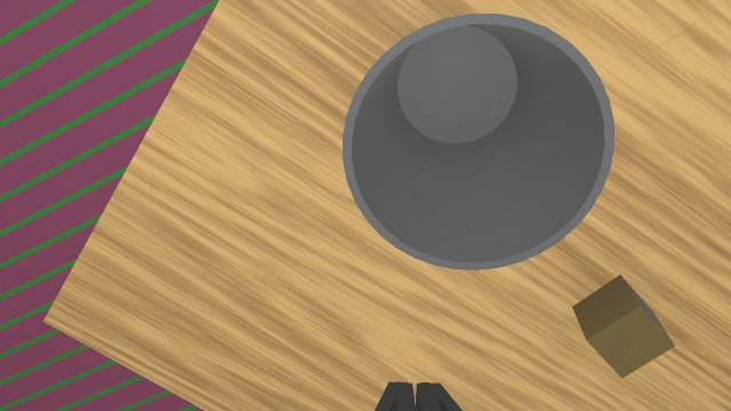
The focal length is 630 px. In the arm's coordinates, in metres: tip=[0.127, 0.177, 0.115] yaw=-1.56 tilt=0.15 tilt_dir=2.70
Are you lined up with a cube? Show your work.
Cube: at (621, 327)
Where the gripper would land: (412, 109)
Offset right in the image ≈ 0.104 m
Offset up in the image ≈ -0.093 m
Image right, in the arm's axes = (cos(yaw), sin(yaw)) = (cos(-1.56), sin(-1.56)) = (0.011, -1.000)
Image up, in the arm's axes = (-sin(yaw), cos(yaw)) = (1.000, 0.011)
Move = offset right * image right + offset up * image up = 0.104 * (0.011, -1.000) + (-0.093) * (1.000, 0.011) = (-0.092, -0.105) m
Target = tip + move = (0.127, 0.177) + (-0.092, -0.105) = (0.035, 0.072) m
Distance to move = sqrt((-0.092)^2 + (-0.105)^2) = 0.140 m
Lined up (within 0.02 m)? 0.140 >= 0.02, so no
